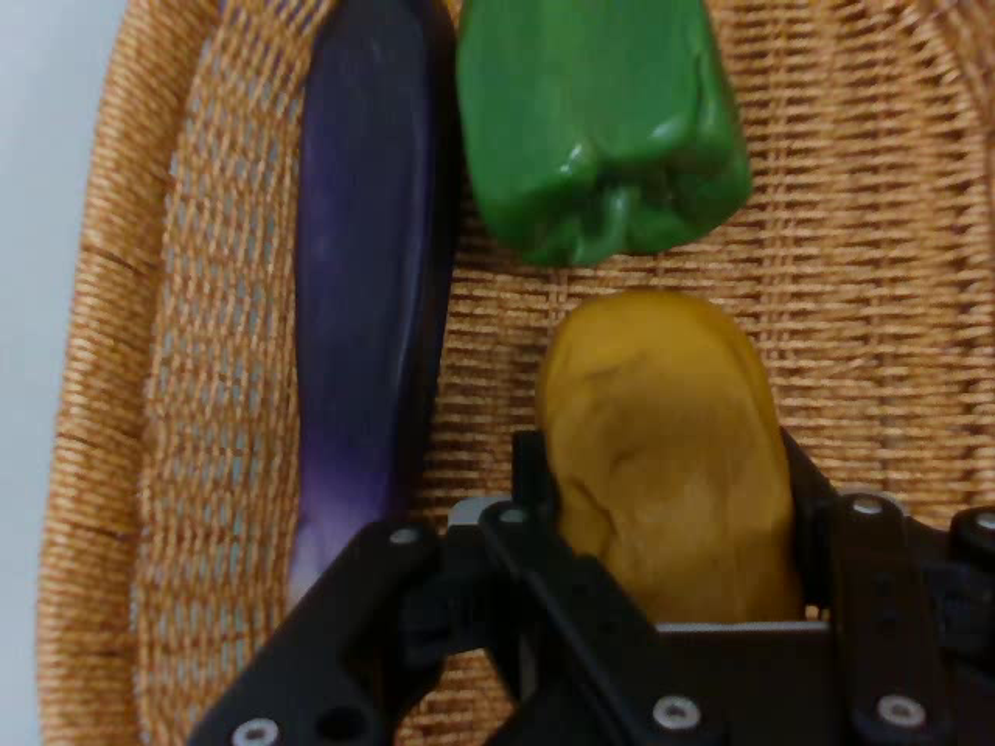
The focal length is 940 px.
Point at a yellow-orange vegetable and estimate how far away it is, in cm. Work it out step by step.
Position in the image: (666, 449)
Endpoints: (557, 486), (783, 441)
Size in the image = √((783 - 557)² + (486 - 441)²) = 230 px
Real size ≈ 4.2 cm
Distance from the camera = focal length · real size / size in the image = 940 · 4.2 / 230 = 17.2 cm
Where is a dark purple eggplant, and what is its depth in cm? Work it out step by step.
Position in the image: (373, 297)
Endpoints: (297, 299), (447, 305)
Size in the image = √((447 - 297)² + (305 - 299)²) = 150 px
Real size ≈ 3.9 cm
Distance from the camera = focal length · real size / size in the image = 940 · 3.9 / 150 = 24.4 cm
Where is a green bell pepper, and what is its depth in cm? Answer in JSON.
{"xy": [599, 125], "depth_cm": 20.4}
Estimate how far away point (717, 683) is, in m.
0.108
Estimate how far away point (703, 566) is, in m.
0.158
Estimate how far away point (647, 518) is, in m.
0.163
